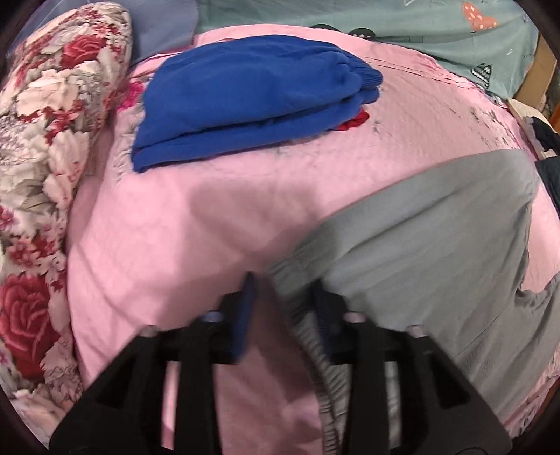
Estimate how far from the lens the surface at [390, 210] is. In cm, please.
14.6 cm.
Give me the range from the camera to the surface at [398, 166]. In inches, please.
6.9 in.
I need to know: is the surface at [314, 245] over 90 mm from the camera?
Yes.
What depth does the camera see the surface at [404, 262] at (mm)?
131 mm.
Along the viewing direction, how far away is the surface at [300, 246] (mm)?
132 mm.
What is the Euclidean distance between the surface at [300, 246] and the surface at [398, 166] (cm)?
12.6 cm.
